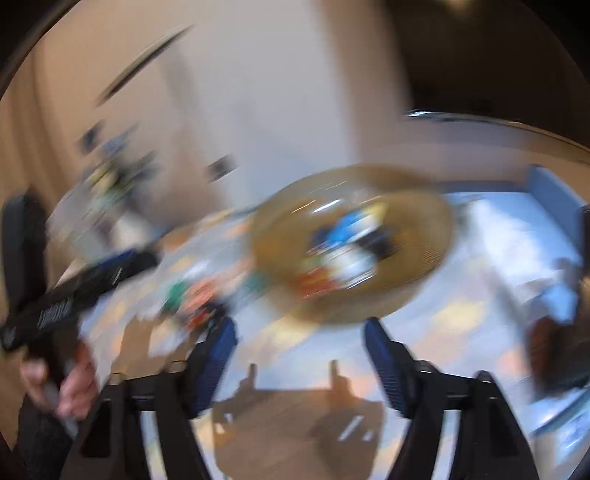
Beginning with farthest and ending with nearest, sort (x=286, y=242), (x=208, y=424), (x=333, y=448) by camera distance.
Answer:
(x=286, y=242)
(x=208, y=424)
(x=333, y=448)

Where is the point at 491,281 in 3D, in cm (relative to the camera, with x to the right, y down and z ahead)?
(23.1, 2.7, 19.7)

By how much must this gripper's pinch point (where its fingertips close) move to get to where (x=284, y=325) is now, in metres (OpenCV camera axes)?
(-0.017, 0.039, 0.123)

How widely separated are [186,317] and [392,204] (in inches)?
14.12

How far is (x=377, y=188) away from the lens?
0.34m

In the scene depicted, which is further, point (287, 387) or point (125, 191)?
point (125, 191)

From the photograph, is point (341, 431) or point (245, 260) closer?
point (341, 431)

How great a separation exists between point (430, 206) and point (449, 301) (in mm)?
139

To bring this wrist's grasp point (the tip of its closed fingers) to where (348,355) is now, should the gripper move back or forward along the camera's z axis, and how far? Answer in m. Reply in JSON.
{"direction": "forward", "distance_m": 0.075}

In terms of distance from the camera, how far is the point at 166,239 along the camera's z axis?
518mm

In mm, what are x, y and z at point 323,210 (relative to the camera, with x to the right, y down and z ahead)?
(44, -81, 372)

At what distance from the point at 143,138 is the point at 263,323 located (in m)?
0.55

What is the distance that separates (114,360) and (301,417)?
33.5 cm

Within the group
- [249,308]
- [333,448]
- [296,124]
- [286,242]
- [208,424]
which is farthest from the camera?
[296,124]

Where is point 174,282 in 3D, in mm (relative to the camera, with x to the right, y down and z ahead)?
(-229, 42, 378)

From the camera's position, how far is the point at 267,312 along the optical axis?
274 millimetres

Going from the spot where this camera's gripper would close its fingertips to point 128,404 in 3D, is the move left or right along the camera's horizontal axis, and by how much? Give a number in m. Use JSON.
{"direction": "left", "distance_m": 0.065}

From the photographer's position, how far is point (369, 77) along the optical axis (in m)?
0.30

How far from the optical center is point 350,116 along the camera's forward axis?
360 millimetres

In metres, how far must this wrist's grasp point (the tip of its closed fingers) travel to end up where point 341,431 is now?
0.12

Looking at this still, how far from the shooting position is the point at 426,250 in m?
0.26

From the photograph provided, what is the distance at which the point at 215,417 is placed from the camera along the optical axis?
0.18 metres

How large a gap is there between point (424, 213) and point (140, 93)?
65.8cm

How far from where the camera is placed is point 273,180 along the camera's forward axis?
0.48m

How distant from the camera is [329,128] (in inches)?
15.12

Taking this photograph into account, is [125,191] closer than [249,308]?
No

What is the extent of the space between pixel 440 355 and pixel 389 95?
419 millimetres
